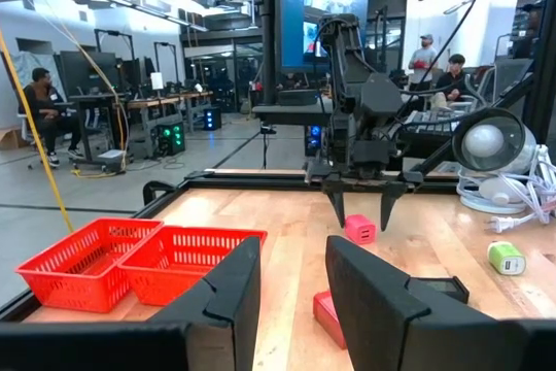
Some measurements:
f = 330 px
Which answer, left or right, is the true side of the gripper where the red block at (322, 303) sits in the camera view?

right

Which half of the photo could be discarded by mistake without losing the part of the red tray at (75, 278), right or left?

right

